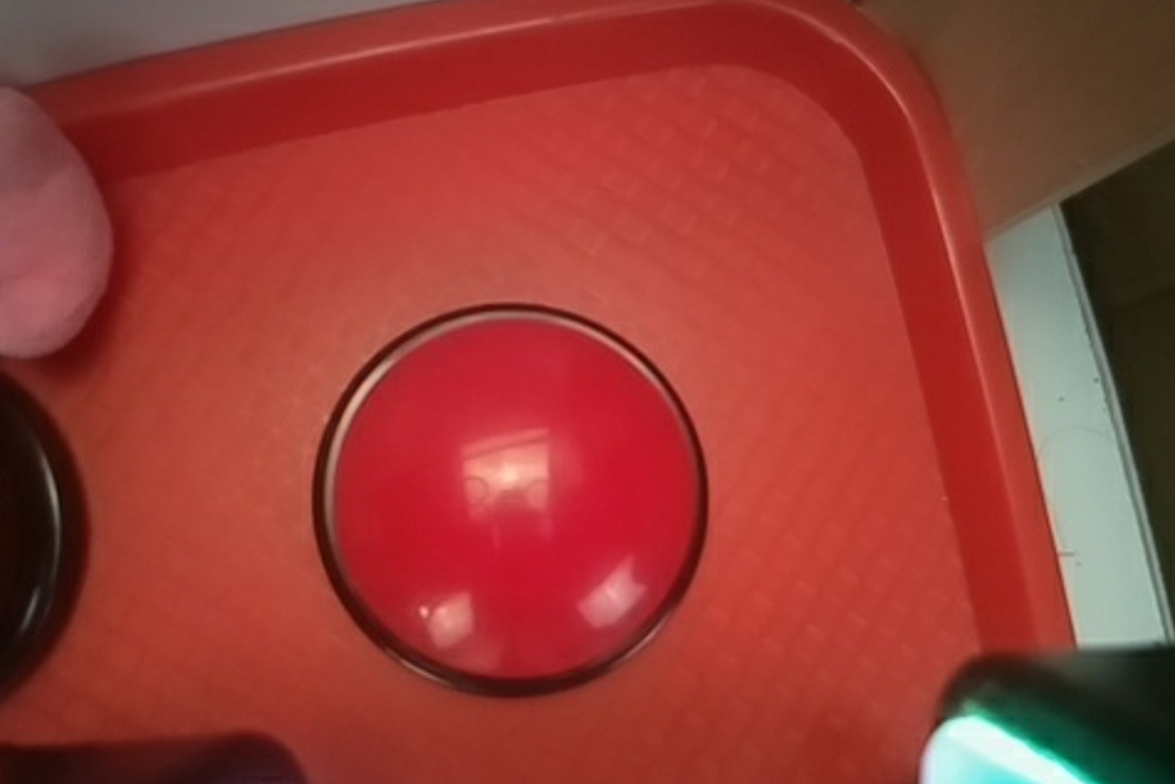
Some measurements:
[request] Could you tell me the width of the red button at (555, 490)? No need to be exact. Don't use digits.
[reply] Eight centimetres.
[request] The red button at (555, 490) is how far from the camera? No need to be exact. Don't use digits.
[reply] Sixteen centimetres.
